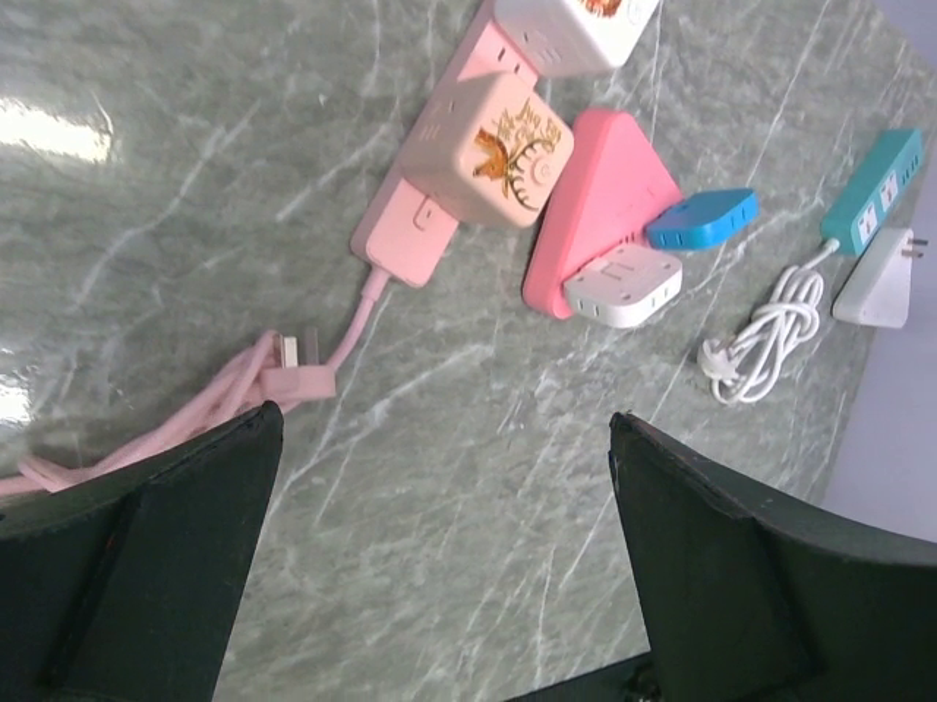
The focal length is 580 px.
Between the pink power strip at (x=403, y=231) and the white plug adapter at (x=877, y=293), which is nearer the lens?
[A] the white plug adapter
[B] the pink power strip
[B] the pink power strip
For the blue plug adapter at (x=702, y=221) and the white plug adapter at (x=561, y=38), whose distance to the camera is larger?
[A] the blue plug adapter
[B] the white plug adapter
[A] the blue plug adapter
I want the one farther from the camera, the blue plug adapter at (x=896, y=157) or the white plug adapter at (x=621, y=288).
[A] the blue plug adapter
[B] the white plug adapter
[A] the blue plug adapter
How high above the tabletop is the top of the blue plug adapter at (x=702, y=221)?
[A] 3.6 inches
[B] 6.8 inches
[A] 3.6 inches
